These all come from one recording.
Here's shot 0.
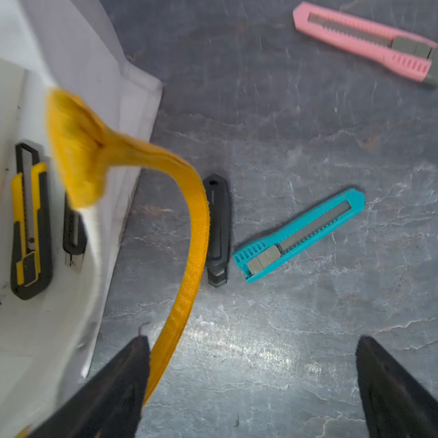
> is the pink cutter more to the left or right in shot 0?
Right
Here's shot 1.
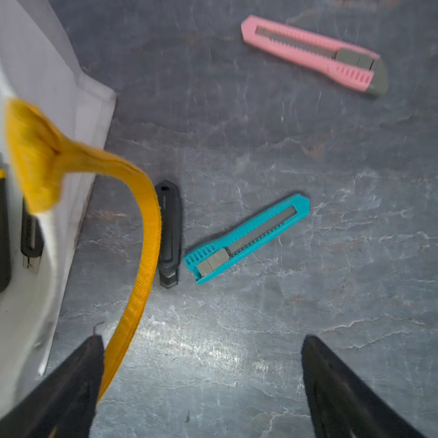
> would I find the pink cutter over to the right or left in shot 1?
Right
